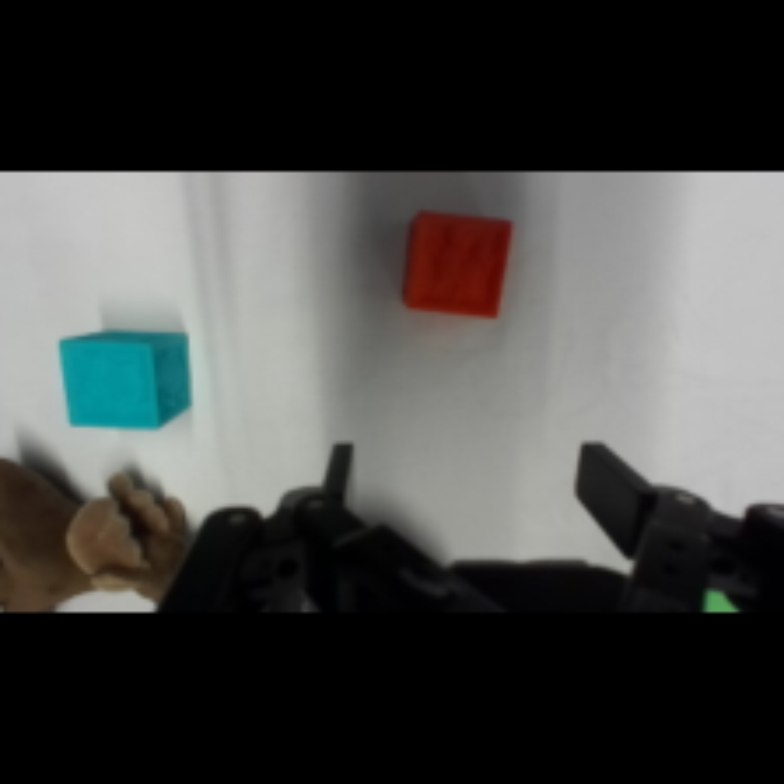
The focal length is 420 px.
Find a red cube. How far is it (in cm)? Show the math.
Location: (456, 264)
Opposite edges: (451, 314), (461, 213)
Apparent size = sqrt((461 - 451)^2 + (314 - 213)^2) = 101 px
True size ≈ 5.8 cm
Depth = focal length * true size / apparent size = 420 * 5.8 / 101 = 24.1 cm
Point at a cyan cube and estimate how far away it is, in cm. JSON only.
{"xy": [124, 379], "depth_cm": 26.4}
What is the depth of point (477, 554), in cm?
35.1
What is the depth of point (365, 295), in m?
0.302
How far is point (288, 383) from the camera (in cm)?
31.6
